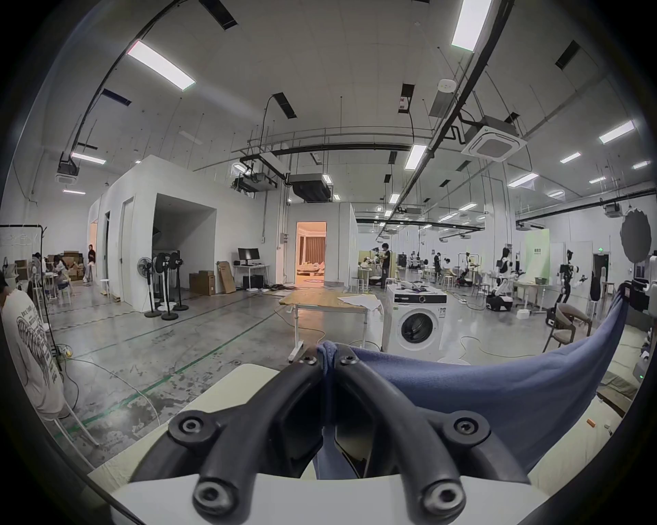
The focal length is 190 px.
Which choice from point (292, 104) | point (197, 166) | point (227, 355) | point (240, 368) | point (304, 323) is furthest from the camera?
point (197, 166)

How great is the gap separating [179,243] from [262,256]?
290.2 cm

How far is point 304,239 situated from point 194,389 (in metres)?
6.52

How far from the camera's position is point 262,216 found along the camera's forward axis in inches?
257.02

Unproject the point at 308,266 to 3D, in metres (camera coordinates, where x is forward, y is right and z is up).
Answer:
(7.399, -0.778, -0.151)

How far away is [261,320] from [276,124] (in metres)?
5.87

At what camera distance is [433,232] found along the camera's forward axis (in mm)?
7599

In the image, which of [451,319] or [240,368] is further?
[451,319]

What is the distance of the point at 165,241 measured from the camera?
4849 mm

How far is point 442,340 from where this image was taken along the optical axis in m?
2.46

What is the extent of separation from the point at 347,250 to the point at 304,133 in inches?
173.49

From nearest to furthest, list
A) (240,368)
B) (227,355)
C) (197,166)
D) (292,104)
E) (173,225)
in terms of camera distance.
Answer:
(240,368)
(227,355)
(292,104)
(173,225)
(197,166)

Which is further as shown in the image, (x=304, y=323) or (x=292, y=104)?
(x=292, y=104)

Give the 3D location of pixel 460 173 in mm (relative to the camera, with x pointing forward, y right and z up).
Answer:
(7022, 6108, 4141)

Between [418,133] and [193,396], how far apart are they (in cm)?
761.4

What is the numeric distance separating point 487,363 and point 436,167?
27.107 feet

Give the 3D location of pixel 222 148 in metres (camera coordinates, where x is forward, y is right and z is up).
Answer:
(6.165, -4.293, 4.606)

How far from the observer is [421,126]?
15.171ft

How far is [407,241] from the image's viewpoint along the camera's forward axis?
25.677 ft

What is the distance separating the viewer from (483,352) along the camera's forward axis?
1.87m

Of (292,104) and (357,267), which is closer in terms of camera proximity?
(292,104)

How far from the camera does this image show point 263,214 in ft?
21.41

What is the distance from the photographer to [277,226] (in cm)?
652.2
